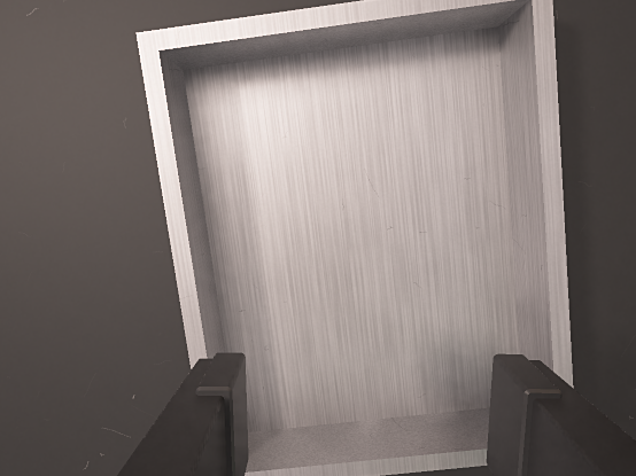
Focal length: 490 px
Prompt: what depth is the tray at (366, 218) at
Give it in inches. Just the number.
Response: 7

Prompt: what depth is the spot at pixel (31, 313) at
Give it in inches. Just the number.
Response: 8

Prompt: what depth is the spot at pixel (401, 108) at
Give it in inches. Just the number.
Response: 7

